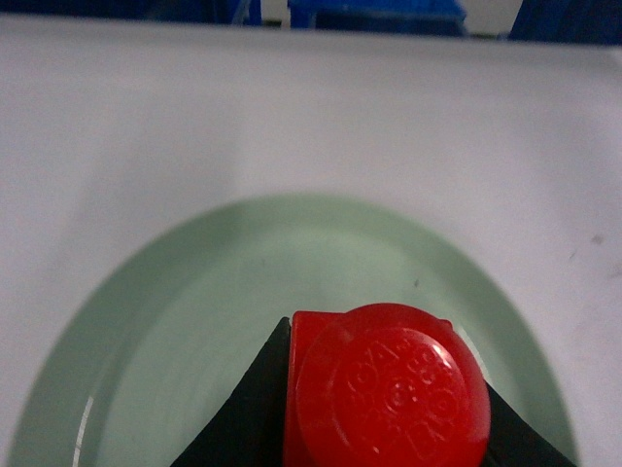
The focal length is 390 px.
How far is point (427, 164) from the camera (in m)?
0.225
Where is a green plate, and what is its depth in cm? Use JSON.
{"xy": [194, 312], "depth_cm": 16.5}
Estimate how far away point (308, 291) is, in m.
0.173
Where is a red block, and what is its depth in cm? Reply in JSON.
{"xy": [389, 389], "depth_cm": 6.2}
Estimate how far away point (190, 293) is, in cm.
16.9
